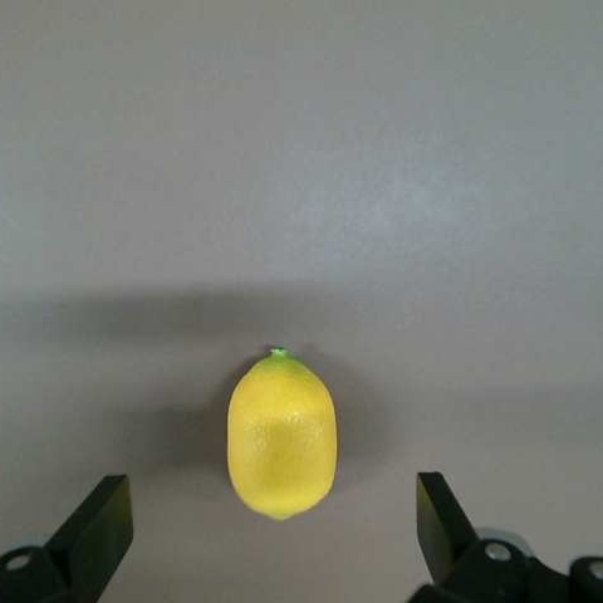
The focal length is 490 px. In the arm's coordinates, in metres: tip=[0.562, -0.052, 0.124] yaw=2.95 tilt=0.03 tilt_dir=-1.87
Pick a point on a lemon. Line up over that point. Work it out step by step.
Lemon: pixel (283, 427)
Spot straight below the gripper: (283, 411)
Error right in the image: about 0.000 m
Error up in the image: about -0.007 m
Image right, in the arm's axes = (cos(yaw), sin(yaw)) = (cos(2.95), sin(2.95)) = (-0.982, 0.190)
Image up, in the arm's axes = (-sin(yaw), cos(yaw)) = (-0.190, -0.982)
Move = error right * image right + error up * image up = 0.000 * (-0.982, 0.190) + (-0.007) * (-0.190, -0.982) = (0.001, 0.007) m
New position = tip + move = (0.562, -0.052) + (0.001, 0.007) = (0.563, -0.045) m
Length of the move = sqrt(0.001^2 + 0.007^2) = 0.007 m
Lined up to begin with (within 0.02 m)? 0.007 < 0.02, so yes
